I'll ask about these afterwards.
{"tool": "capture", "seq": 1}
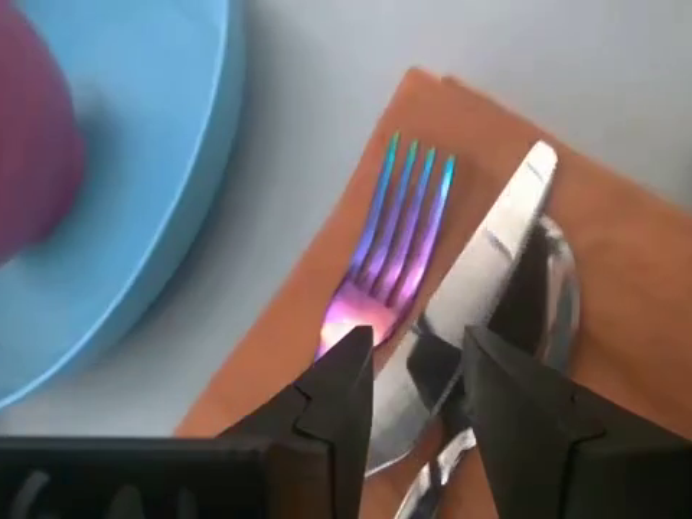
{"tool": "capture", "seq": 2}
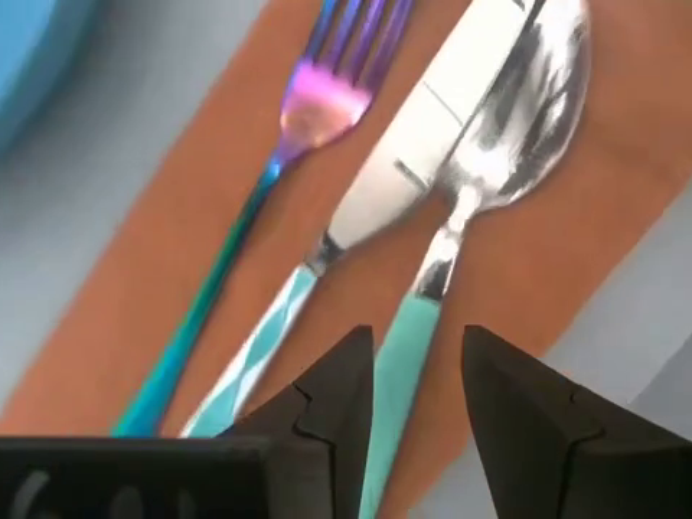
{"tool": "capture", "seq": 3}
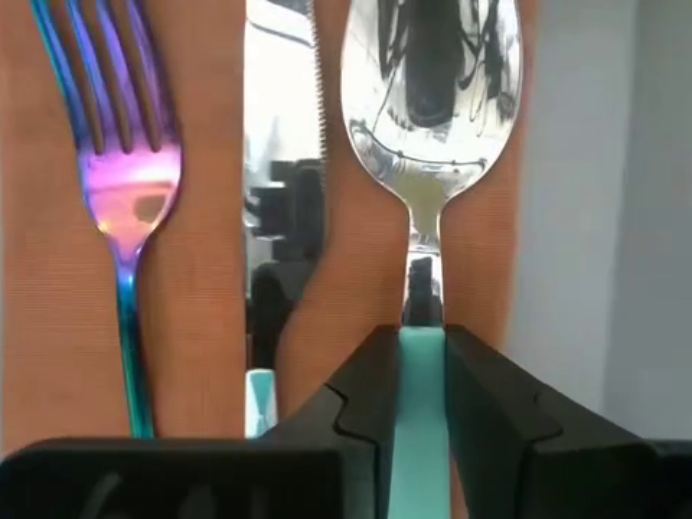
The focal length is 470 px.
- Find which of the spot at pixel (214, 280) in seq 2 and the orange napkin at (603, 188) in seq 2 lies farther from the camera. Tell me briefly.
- I'd go with the spot at pixel (214, 280) in seq 2.
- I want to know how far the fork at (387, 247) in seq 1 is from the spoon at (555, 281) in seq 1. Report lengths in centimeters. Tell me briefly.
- Just about 4.8cm.
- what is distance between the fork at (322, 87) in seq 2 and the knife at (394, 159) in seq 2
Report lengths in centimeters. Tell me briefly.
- It comes to 3.0cm.
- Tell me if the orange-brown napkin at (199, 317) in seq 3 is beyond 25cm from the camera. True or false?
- false
